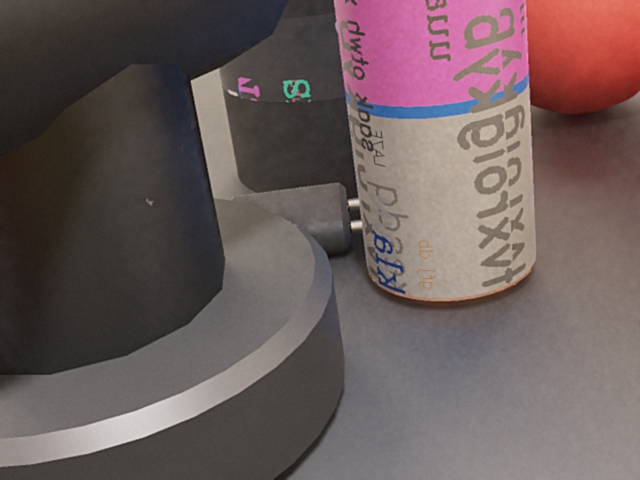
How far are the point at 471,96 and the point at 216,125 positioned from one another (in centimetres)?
23.4

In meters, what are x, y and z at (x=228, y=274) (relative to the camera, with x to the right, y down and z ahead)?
(-0.024, 0.009, 0.258)

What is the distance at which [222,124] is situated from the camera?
481 mm

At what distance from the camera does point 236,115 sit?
388 millimetres

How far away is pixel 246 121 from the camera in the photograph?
15.08 inches

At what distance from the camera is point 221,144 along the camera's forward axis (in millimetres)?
455

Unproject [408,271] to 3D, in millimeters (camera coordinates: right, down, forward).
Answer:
(26, 9, 292)

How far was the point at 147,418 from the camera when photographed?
0.207m

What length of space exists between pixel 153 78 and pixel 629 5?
0.774 feet

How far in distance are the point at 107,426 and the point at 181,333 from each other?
35 mm

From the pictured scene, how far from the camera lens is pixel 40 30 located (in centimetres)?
18.0

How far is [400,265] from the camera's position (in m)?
0.293

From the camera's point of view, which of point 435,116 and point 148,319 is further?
point 435,116

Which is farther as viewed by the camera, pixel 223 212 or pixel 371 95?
pixel 223 212

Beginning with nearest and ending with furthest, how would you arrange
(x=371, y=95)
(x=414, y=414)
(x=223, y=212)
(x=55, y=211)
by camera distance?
(x=55, y=211)
(x=414, y=414)
(x=371, y=95)
(x=223, y=212)

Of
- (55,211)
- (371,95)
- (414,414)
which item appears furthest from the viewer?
(371,95)

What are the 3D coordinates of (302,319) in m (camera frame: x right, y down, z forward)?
(-0.004, 0.019, 0.235)

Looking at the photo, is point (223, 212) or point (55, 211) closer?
point (55, 211)

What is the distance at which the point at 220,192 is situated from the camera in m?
0.403

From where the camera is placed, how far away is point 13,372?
0.226 meters

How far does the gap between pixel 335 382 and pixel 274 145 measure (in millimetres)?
147

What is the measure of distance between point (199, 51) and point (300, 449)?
9.6cm
